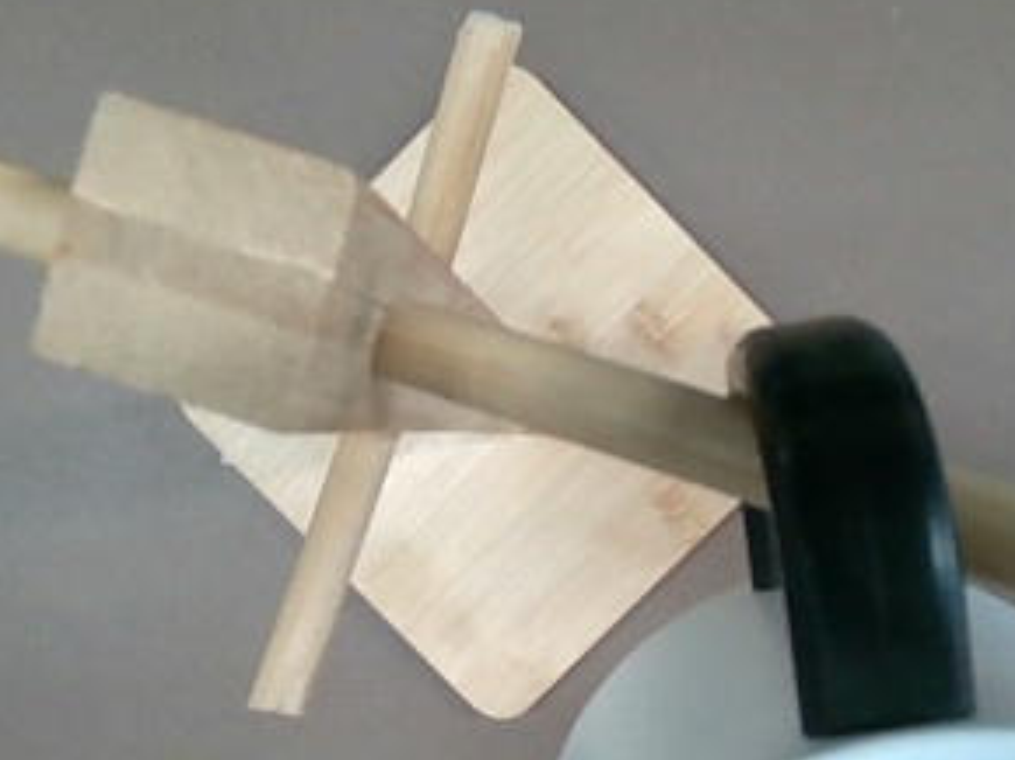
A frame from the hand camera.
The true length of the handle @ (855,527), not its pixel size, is 39 mm.
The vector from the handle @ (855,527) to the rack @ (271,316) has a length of 60 mm.
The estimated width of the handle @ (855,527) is 16 mm.
